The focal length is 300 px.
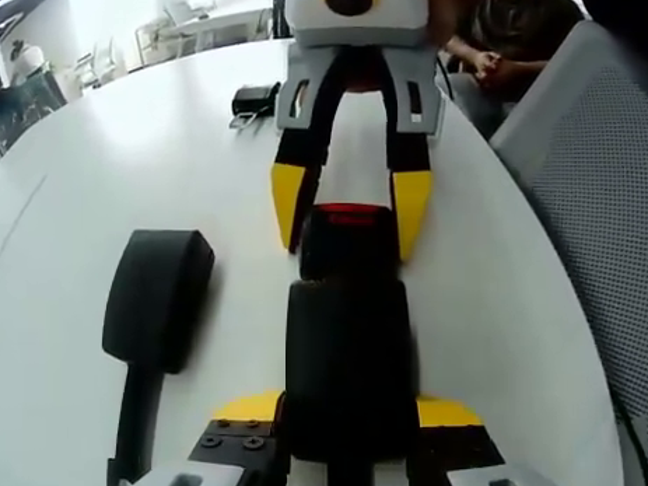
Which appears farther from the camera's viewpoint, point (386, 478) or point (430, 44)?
point (430, 44)

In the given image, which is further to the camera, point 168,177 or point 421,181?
point 168,177

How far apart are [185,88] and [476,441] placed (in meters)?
0.510

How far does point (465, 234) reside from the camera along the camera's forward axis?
0.180m

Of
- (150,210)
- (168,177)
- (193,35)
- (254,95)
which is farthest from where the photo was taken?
(193,35)

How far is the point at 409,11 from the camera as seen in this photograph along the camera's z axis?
0.371ft

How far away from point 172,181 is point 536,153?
0.325m

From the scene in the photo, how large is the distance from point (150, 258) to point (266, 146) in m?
0.151

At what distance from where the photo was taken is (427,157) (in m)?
0.148

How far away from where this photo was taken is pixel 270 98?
0.272 m

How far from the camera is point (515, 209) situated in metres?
0.195

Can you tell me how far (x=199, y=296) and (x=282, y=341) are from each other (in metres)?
0.052

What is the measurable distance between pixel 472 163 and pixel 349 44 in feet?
0.493

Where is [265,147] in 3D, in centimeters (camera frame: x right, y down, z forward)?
(-5.2, -8.4, 24.9)

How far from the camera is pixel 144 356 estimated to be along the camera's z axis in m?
0.115

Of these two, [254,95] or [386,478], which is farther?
[254,95]

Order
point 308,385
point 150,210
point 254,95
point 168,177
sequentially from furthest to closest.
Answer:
1. point 254,95
2. point 168,177
3. point 150,210
4. point 308,385

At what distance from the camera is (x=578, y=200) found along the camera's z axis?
17.1cm

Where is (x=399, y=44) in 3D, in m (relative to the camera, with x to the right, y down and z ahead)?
(0.042, -0.117, 0.140)

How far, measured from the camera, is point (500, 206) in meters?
0.196

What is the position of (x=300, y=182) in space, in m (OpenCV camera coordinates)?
(-0.013, -0.034, 0.163)

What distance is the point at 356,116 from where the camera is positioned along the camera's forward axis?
0.919 feet

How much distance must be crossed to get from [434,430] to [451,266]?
0.360ft
